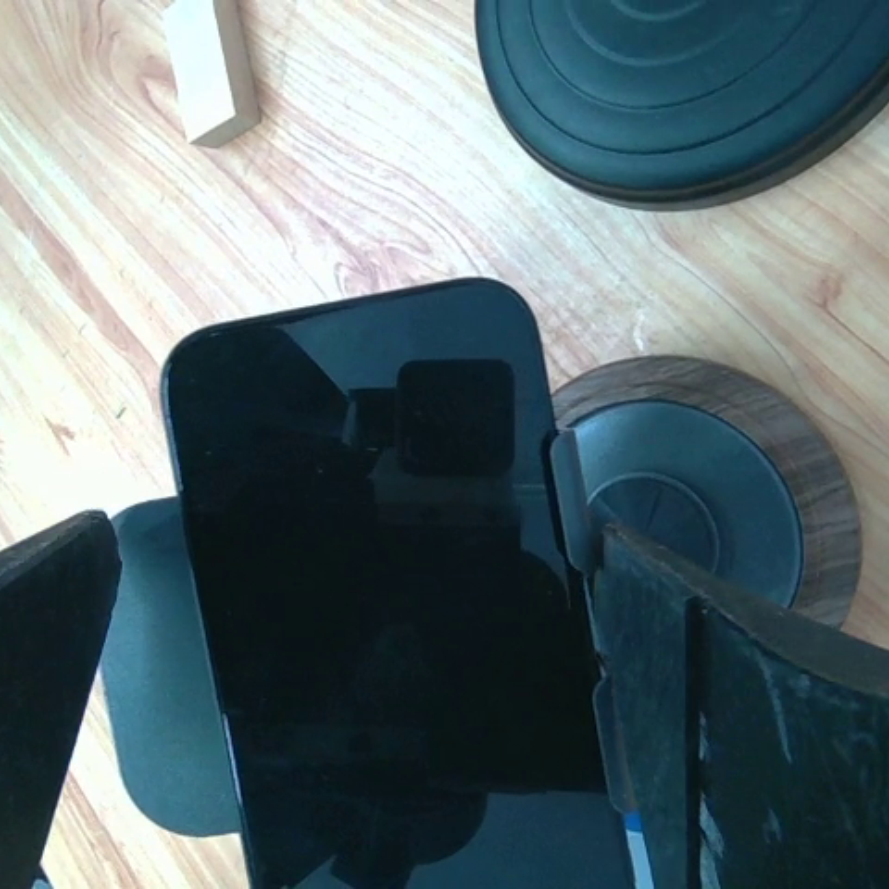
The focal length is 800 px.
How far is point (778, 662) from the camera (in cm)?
7.9
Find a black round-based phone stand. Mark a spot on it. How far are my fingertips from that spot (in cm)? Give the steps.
Where the fingertips would meet: pixel (349, 536), depth ≈ 14.9 cm
Black round-based phone stand: pixel (675, 100), depth ≈ 18.5 cm
Forward = object depth − fingertip depth = 18.5 − 14.9 = 3.6 cm
Right of the fingertips ≈ 7.5 cm
Down from the fingertips ≈ -9.7 cm
Distance = √(forward² + right² + down²) = √(3.6² + 7.5² + (-9.7)²) = 12.8 cm
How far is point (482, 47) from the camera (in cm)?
21.6
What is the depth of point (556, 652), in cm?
13.7
